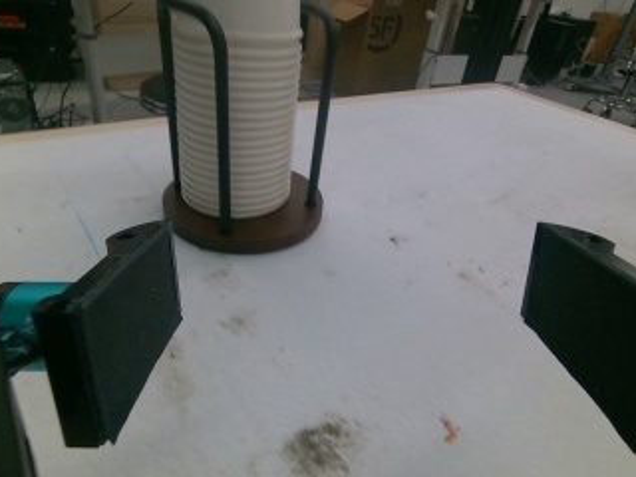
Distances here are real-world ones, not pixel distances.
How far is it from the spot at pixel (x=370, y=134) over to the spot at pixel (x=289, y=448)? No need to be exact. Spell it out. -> Three hundred fifty-one millimetres
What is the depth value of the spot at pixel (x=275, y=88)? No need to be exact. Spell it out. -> Two hundred thirty-five millimetres
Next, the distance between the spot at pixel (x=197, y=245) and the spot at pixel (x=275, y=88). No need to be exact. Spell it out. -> One hundred one millimetres
